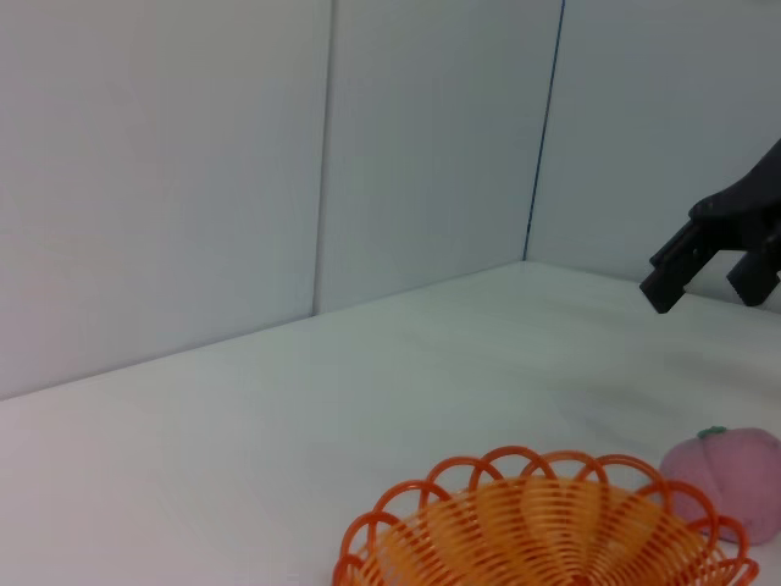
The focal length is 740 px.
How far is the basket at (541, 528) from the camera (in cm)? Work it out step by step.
Real size ≈ 13.9 cm
Edge pixels: (361, 516), (719, 516)
Size in pixels = 719 − 361 = 358 px
Distance from the camera = focal length × real size / size in pixels = 740 × 13.9 / 358 = 28.7 cm
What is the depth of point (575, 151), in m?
0.816
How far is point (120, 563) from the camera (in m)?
0.304
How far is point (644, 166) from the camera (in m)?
0.779
